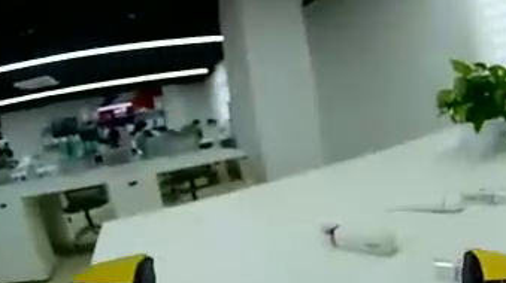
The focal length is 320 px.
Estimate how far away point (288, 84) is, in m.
3.04
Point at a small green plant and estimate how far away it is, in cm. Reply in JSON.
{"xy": [478, 99], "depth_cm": 105.1}
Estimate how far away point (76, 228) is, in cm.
238.1
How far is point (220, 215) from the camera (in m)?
0.92
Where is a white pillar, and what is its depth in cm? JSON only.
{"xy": [276, 128], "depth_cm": 292.6}
